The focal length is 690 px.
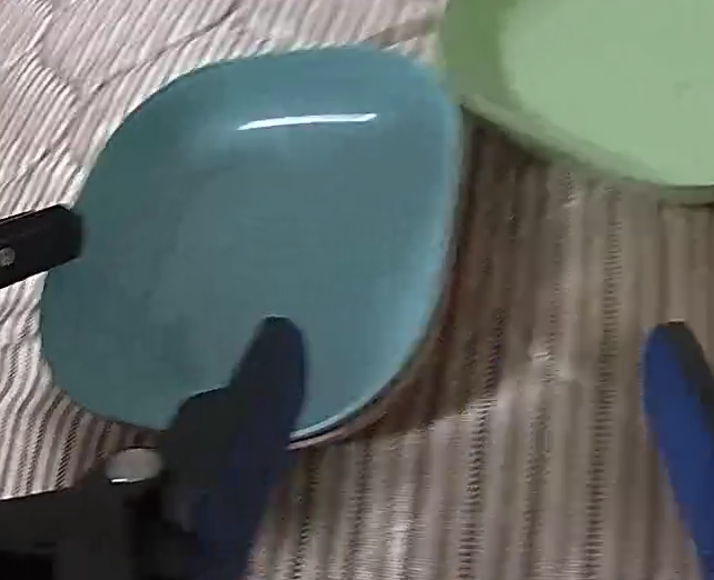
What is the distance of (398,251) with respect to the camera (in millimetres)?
212

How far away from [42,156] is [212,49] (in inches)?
4.11

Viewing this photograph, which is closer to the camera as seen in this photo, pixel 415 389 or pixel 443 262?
pixel 443 262

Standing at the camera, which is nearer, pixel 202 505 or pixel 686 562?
pixel 202 505

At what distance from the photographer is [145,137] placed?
0.841ft

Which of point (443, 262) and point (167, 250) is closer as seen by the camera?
point (443, 262)

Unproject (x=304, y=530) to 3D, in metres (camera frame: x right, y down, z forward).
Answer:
(-0.017, 0.070, 0.191)

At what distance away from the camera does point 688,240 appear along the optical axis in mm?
191

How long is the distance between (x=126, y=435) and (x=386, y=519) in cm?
9.6

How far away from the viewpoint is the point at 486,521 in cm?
17.6

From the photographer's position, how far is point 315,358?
20.7 cm

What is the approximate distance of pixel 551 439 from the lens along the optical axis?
180 millimetres

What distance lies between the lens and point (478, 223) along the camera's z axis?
0.219 metres

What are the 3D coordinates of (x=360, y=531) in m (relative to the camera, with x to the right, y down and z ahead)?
(-0.001, 0.069, 0.186)

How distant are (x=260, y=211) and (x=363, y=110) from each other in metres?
0.051

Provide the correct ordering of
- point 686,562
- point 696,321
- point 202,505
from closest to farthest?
point 202,505
point 686,562
point 696,321

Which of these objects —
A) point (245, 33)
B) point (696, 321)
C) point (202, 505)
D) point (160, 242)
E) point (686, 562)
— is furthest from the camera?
point (245, 33)

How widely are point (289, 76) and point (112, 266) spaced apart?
3.78 inches

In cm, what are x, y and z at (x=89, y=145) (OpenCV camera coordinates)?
(-13.2, -6.4, 30.9)

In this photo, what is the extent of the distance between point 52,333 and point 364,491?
110mm

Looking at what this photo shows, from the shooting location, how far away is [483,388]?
0.634 feet

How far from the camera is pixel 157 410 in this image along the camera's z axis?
19.8 centimetres

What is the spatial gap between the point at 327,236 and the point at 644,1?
160mm
